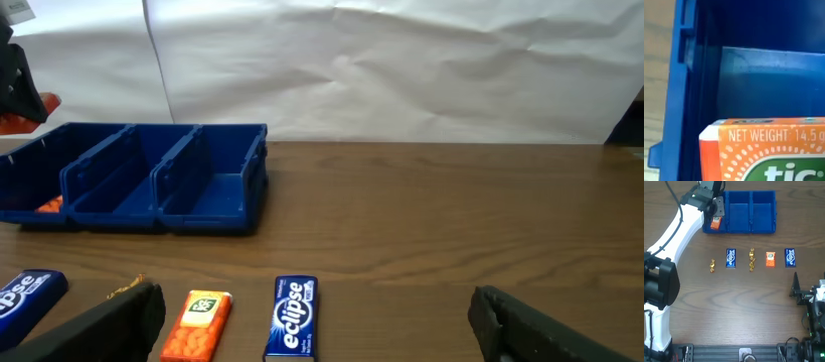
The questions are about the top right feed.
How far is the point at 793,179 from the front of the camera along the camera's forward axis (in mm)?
77

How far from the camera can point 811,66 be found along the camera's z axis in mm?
223

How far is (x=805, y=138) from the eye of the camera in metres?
0.078

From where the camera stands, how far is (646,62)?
0.240 metres

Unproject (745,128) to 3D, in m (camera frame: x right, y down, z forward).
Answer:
(0.003, 0.008, 0.079)

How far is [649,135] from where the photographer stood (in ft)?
0.748

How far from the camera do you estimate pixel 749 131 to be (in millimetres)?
79

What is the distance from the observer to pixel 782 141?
78 millimetres

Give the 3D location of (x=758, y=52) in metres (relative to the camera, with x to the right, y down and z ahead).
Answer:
(0.015, -0.023, 0.228)

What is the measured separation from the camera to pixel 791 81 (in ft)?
0.728

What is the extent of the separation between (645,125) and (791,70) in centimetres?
9.6

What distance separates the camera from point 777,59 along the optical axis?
0.226 m

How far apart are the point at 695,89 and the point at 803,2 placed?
65 millimetres

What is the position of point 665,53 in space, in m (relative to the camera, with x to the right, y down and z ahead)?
(-0.042, -0.023, 0.240)
